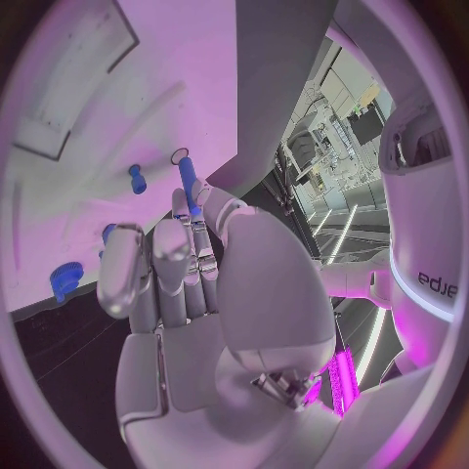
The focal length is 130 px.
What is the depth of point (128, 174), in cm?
10.3
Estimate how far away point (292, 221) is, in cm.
65.9
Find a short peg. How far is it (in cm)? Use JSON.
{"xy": [137, 179], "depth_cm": 9.9}
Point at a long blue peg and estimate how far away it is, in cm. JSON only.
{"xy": [187, 177], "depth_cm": 13.2}
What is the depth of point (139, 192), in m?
0.105
